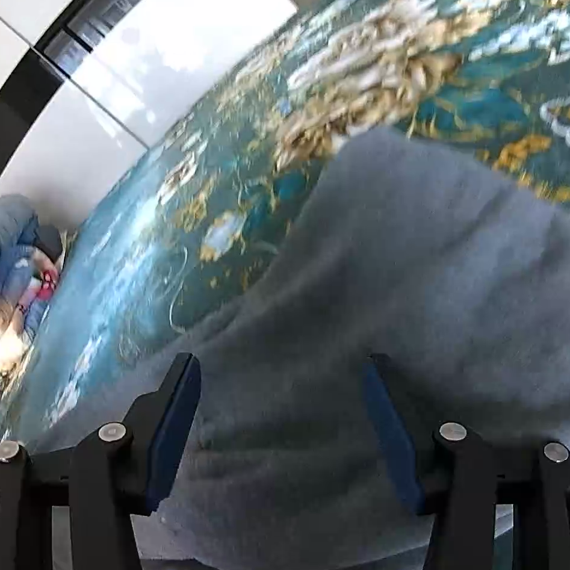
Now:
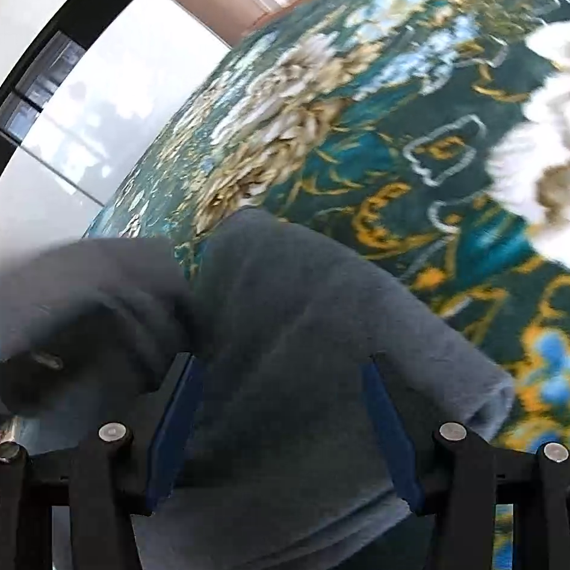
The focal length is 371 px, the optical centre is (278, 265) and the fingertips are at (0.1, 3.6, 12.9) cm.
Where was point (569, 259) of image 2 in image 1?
out of view
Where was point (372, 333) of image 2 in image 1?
[552, 269]
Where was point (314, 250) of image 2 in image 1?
[478, 175]
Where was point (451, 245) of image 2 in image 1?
out of view
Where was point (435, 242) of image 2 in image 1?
out of view
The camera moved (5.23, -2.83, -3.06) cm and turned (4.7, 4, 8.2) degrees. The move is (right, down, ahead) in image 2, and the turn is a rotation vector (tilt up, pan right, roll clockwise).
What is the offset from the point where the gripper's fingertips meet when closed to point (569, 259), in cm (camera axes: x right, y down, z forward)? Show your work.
In image 1: out of view, so can't triangulate
Estimated depth ≈ 11.0 cm
Right of the camera ≈ 11.2 cm
Down from the camera ≈ -0.2 cm
From the fingertips = (right, down, depth) − fingertips = (11.2, -0.2, 11.0) − (0.1, 3.6, 12.9) = (11.1, -3.8, -1.9) cm
If I closed now, would that point be between the fingertips? no
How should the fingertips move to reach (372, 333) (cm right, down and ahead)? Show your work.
In image 1: (552, 269)
Lens distortion: too large to triangulate
Estimated depth ≈ 13.2 cm
Right of the camera ≈ 3.5 cm
Down from the camera ≈ 2.5 cm
From the fingertips = (right, down, depth) − fingertips = (3.5, 2.5, 13.2) − (0.1, 3.6, 12.9) = (3.4, -1.1, 0.3) cm
If I closed now, would that point be between the fingertips? maybe
